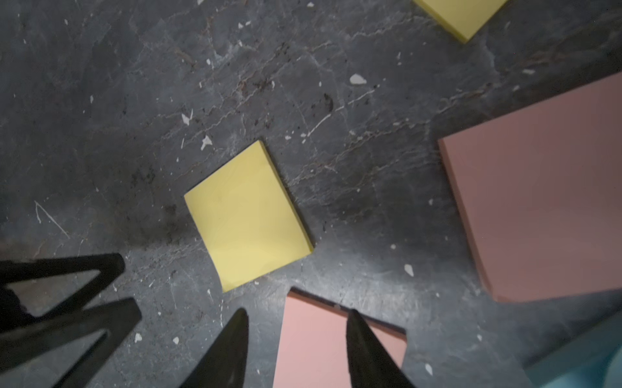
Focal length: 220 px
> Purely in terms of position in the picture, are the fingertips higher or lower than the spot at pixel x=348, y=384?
Higher
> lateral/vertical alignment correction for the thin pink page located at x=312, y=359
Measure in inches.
Right by 0.3 inches; down by 3.0 inches
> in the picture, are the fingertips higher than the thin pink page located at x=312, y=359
Yes
